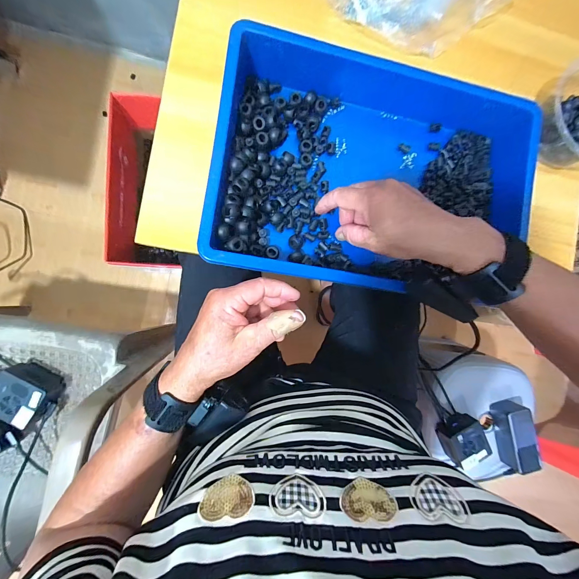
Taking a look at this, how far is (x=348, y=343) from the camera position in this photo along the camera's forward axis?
0.429 metres

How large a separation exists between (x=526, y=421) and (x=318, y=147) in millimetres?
680

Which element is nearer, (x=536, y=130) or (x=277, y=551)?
(x=277, y=551)

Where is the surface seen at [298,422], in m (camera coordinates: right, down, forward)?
(0.009, 0.135, 0.273)

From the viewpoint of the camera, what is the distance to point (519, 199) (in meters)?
0.328

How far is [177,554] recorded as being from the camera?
0.502 ft

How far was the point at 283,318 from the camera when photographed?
0.243 meters

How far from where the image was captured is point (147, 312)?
31.47 inches

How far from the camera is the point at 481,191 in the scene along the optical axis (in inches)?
13.75

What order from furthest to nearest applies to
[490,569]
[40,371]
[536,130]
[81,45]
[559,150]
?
[81,45] > [40,371] > [559,150] > [536,130] > [490,569]

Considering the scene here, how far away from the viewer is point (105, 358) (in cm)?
47.3

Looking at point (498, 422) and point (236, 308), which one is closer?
point (236, 308)

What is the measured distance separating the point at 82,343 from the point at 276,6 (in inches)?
23.02

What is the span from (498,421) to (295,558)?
64.3 centimetres

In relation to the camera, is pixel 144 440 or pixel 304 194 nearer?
pixel 144 440

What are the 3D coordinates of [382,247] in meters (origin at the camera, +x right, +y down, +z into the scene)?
(0.091, -0.041, 0.266)

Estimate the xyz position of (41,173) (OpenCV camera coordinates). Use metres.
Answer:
(-0.743, -0.348, 0.810)

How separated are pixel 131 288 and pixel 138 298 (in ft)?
0.113

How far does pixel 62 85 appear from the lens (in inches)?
32.17

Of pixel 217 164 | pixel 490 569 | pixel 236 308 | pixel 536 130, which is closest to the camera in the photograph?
pixel 490 569

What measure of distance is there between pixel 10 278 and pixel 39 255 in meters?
0.093

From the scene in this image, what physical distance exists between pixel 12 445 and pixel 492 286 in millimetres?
723

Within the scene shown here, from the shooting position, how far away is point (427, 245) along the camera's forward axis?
0.238 m
